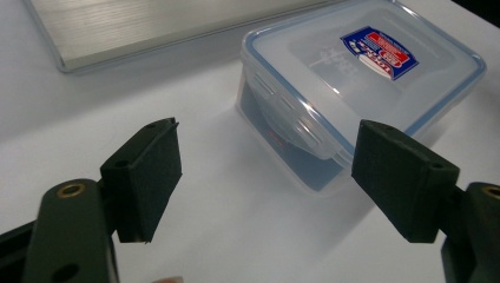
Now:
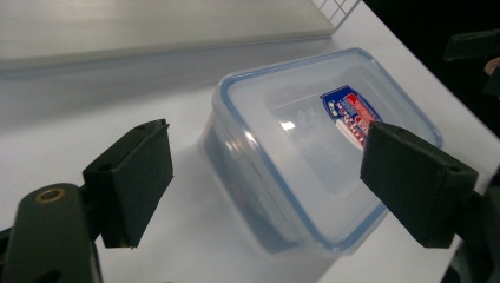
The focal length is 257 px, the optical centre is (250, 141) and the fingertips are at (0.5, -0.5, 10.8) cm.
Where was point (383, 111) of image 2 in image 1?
[410, 44]
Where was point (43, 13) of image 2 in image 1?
[94, 20]
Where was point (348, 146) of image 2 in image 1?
[374, 76]
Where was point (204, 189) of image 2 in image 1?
[245, 142]
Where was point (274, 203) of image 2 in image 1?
[307, 128]
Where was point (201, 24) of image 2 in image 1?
[222, 6]
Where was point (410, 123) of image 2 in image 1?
[443, 51]
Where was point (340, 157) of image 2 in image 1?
[367, 85]
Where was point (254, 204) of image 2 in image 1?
[291, 139]
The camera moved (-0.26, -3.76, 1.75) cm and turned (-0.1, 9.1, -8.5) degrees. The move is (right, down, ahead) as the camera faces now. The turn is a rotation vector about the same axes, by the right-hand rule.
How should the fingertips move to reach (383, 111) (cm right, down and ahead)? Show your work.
In image 1: (410, 44)
Lens distortion: small
Corrected for the turn = (410, 44) rotated by (0.1, -9.1, 8.5) degrees = (369, 71)
Parallax in y = 71 - 111 = -40 px
Pixels from centre = 71 - 141 = -70 px
Depth = (focal length · move down - pixels from centre · move ahead) / parallax = (257 · (-3.76) - (-70) · 1.75) / (-40) = (-966.32 - (-122.5)) / (-40) = -843.82 / (-40) = 21.1 cm
Right of the camera ≈ 11.1 cm
Down from the camera ≈ -2.5 cm
Offset = (right, down, depth) - fingertips = (11.1, -2.5, 21.1) - (0.5, -0.5, 10.8) = (10.6, -2.0, 10.3) cm
Is that point where the fingertips would close? no
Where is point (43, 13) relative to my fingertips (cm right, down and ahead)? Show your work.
In image 1: (94, 20)
Lens distortion: small
Corrected for the turn = (94, 20) rotated by (0.1, -9.1, 8.5) degrees = (55, -22)
Parallax in y = -22 - 13 = -35 px
Pixels from centre = -22 - 141 = -163 px
Depth = (focal length · move down - pixels from centre · move ahead) / parallax = (257 · (-3.76) - (-163) · 1.75) / (-35) = (-966.32 - (-285.25)) / (-35) = -681.07 / (-35) = 19.5 cm
Right of the camera ≈ -15.9 cm
Down from the camera ≈ -9.8 cm
Offset = (right, down, depth) - fingertips = (-15.9, -9.8, 19.5) - (0.5, -0.5, 10.8) = (-16.4, -9.3, 8.7) cm
Is that point where the fingertips would close? no
